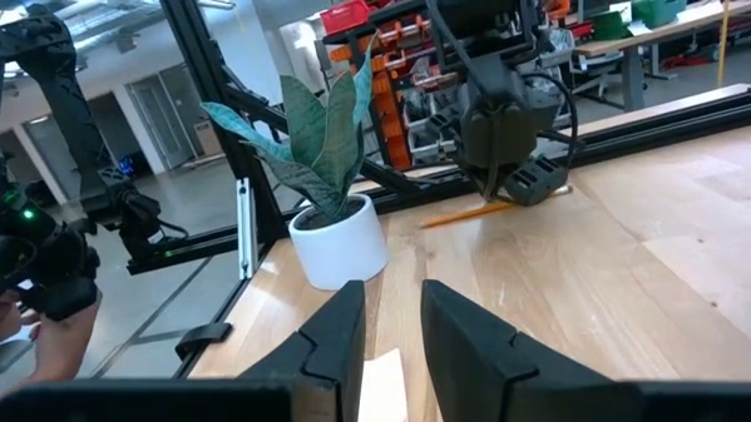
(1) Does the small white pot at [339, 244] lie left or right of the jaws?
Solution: Left.
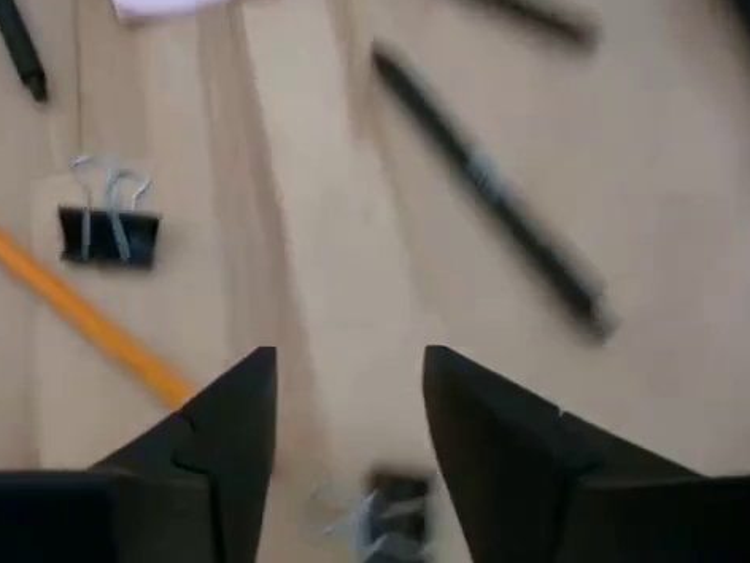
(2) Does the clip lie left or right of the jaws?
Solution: Right.
